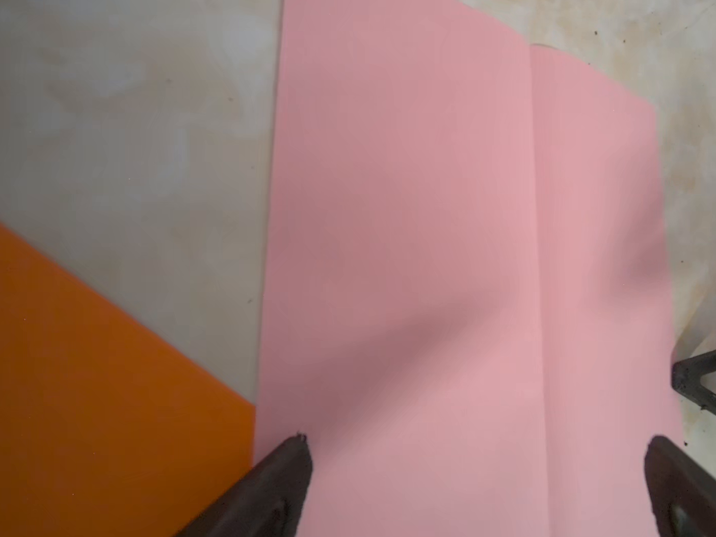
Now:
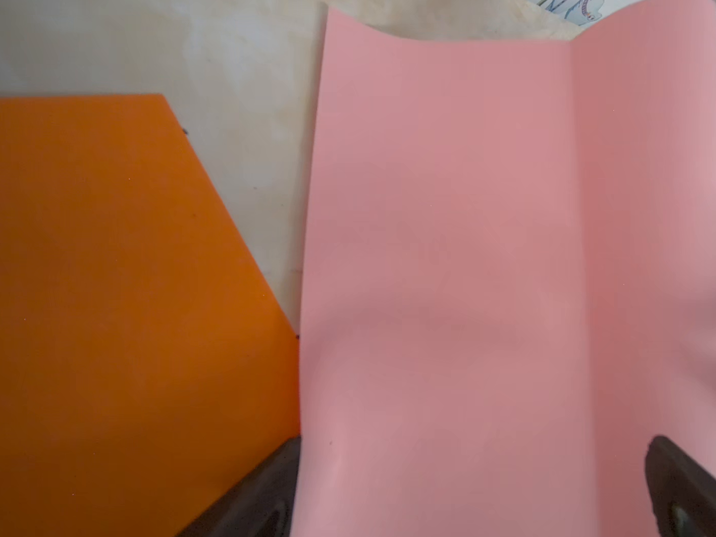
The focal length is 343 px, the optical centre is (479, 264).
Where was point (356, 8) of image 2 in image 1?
[532, 6]
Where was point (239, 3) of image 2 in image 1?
[453, 14]
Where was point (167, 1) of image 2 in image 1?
[412, 19]
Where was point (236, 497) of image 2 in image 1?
on the gripper
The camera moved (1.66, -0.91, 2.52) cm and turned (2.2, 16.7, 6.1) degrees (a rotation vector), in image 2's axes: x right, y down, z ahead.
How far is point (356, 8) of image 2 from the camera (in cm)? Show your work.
Same point in image 1: (532, 6)
Lens distortion: small, but non-square pixels can throw off triangulation
Estimated depth: about 14.9 cm
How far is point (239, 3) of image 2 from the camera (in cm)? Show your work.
Same point in image 1: (453, 14)
Lens distortion: small, but non-square pixels can throw off triangulation
Estimated depth: about 11.4 cm
